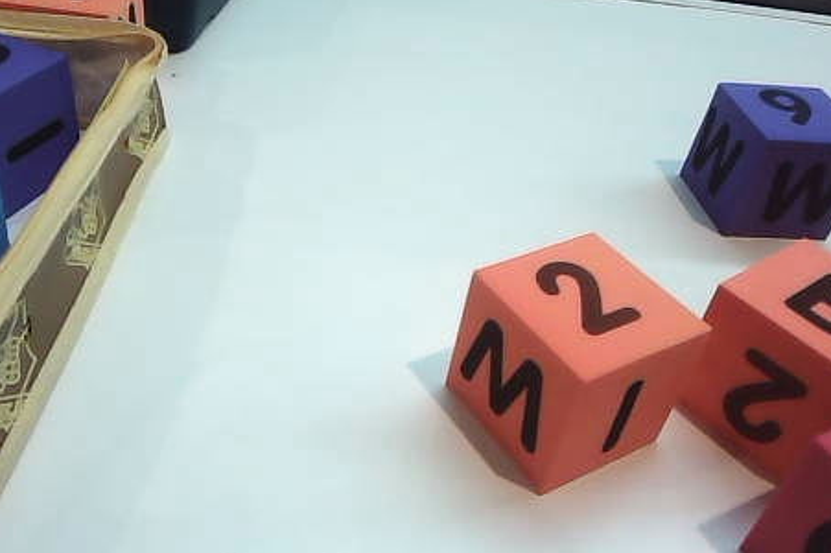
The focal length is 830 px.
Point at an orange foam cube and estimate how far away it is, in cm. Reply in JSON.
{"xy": [575, 340], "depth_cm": 23.3}
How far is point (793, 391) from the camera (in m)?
0.252
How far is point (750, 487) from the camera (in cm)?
26.4
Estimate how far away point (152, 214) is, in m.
0.341
